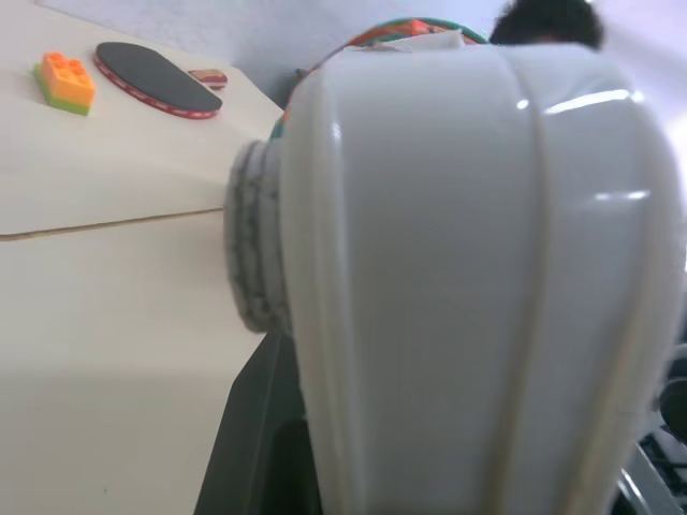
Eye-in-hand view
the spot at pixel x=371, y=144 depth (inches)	2
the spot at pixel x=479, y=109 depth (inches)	2
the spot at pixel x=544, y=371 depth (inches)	2
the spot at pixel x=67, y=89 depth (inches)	13
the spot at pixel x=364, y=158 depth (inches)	2
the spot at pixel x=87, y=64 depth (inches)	16
